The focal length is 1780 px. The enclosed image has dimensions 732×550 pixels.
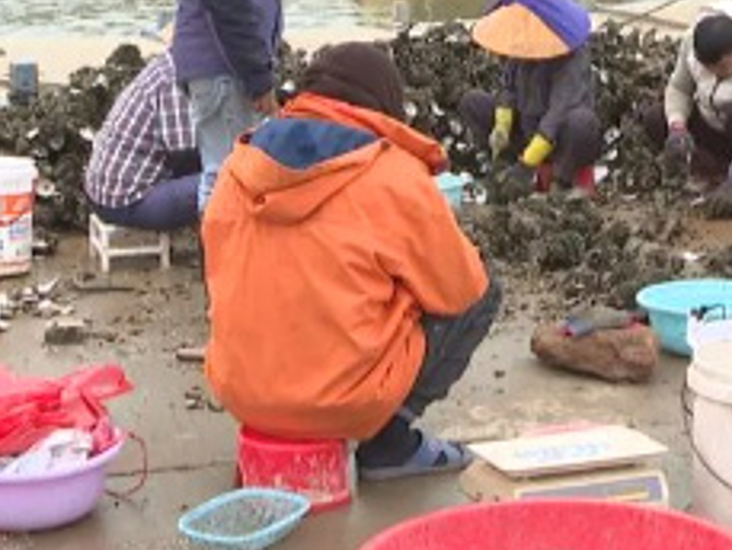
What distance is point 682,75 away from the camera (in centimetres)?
675

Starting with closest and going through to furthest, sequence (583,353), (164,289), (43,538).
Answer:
(43,538), (583,353), (164,289)

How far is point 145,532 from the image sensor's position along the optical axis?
13.3 ft

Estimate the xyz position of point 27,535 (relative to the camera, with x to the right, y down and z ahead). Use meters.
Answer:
(-0.73, 0.57, 4.04)

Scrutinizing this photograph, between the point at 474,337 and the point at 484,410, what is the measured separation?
2.32ft

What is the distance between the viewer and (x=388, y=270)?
382 centimetres

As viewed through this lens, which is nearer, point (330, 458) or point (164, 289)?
point (330, 458)

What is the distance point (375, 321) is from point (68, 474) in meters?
0.73

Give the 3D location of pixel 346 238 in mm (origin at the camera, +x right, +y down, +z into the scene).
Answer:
(-39, -77, 3754)

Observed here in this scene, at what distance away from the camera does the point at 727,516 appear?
147 inches

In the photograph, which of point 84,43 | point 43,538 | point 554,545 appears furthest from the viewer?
point 84,43

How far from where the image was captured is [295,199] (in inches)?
148

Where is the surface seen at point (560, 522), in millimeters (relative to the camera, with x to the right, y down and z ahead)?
(374, 476, 3422)

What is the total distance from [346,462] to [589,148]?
296 centimetres

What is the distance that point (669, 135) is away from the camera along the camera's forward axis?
6881 mm

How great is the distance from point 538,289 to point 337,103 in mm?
2149

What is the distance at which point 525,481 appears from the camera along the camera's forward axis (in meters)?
3.71

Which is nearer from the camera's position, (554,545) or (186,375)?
(554,545)

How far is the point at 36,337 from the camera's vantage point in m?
5.47

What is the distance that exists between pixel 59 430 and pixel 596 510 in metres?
1.27

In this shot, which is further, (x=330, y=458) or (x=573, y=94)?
(x=573, y=94)

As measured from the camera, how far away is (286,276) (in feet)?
12.5

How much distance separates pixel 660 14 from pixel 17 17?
13220 mm
